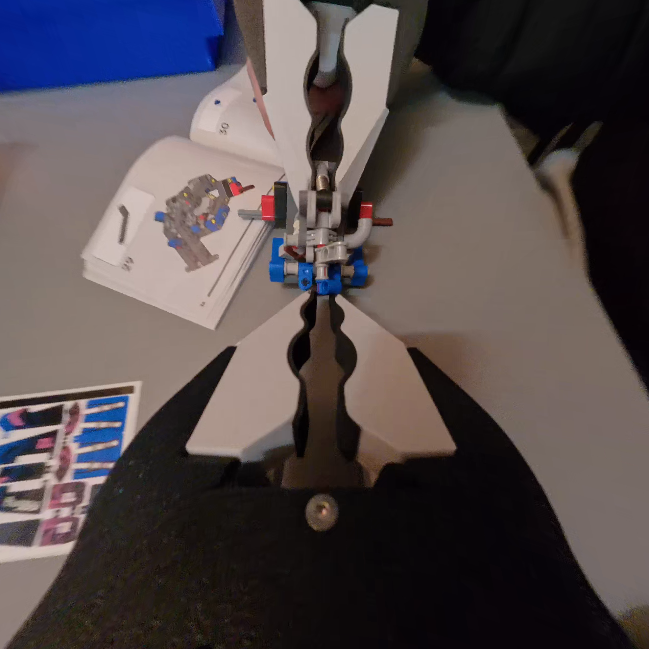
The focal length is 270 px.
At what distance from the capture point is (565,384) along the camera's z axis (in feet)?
0.489

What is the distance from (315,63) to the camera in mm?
137

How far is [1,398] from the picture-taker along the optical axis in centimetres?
15.7

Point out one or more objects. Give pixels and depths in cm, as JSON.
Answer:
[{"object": "grey table", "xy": [474, 281], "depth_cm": 17.3}, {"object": "lego assembly", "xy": [316, 242], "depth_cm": 13.7}]

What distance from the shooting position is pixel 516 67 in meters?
0.203

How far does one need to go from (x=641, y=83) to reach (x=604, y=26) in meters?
0.063

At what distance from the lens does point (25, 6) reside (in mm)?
208

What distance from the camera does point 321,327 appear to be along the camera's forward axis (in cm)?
16.7

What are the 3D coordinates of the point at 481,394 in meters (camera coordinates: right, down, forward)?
(0.086, 0.038, 0.149)

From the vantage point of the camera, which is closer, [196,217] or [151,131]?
[196,217]

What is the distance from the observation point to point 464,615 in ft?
0.128

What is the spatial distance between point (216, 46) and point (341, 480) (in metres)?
0.390

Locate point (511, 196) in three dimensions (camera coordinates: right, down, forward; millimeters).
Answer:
(134, -91, 194)

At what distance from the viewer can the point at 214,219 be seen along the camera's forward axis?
18.3 cm

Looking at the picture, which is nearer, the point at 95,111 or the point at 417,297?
the point at 417,297

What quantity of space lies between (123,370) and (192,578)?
15.5 centimetres

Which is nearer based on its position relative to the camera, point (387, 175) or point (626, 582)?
point (626, 582)

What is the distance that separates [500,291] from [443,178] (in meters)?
0.097
